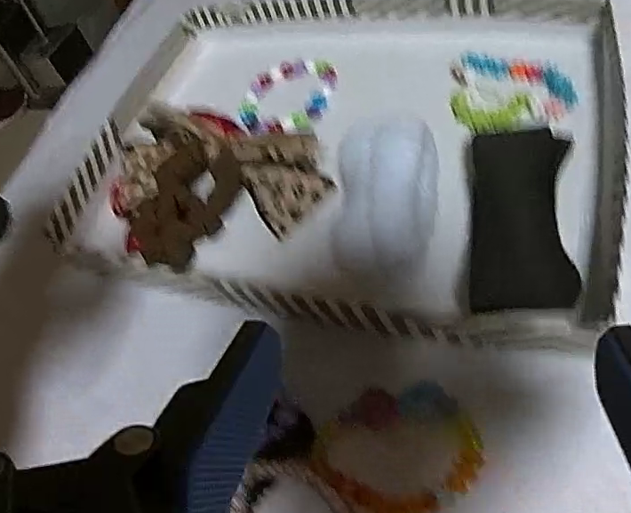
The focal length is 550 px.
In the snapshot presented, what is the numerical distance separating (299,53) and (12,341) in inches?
11.71

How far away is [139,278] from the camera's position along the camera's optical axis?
0.307 m

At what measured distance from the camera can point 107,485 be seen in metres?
0.076

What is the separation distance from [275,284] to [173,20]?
34.5cm

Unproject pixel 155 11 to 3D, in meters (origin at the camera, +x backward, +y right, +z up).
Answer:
(-0.526, -0.182, 0.252)

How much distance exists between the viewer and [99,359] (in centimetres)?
30.6

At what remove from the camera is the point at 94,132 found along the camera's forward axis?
43.3cm

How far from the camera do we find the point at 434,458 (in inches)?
8.66

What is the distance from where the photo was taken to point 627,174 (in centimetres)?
21.3

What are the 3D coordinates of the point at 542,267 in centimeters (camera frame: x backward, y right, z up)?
(-21.5, 9.5, -0.6)

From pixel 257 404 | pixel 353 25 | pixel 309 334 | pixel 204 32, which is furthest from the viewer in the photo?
pixel 204 32

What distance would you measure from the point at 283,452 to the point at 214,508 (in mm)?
152

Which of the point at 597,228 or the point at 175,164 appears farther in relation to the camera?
the point at 175,164

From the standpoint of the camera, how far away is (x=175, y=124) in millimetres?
326

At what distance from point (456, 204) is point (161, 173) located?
0.174 meters

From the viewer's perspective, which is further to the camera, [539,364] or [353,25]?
[353,25]

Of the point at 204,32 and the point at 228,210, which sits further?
the point at 204,32

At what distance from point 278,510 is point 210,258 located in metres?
0.148

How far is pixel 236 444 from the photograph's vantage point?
0.096 metres

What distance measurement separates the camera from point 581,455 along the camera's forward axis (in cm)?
19.8

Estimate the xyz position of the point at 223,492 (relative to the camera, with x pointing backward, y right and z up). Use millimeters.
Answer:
(-88, -17, -41)

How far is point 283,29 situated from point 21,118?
2176 millimetres

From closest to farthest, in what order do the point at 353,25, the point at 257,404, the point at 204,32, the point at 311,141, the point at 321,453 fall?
the point at 257,404 < the point at 321,453 < the point at 311,141 < the point at 353,25 < the point at 204,32
